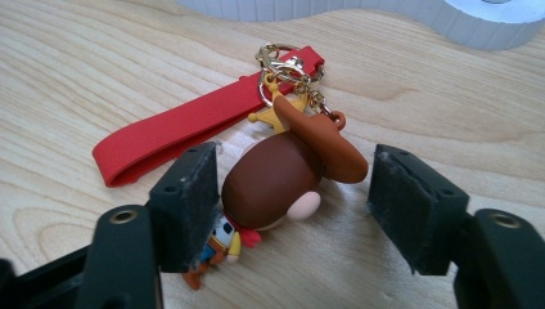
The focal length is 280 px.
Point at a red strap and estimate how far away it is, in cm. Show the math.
Pixel: (152, 140)
Edge pixels: (99, 169), (257, 90)
Apparent size = √((257 − 99)² + (169 − 90)²) = 177 px
Physical size ≈ 7.1 cm
Depth = focal length × physical size / apparent size = 280 × 7.1 / 177 = 11.2 cm
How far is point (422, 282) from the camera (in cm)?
9.1
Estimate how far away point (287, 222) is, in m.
0.103
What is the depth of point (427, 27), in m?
0.150
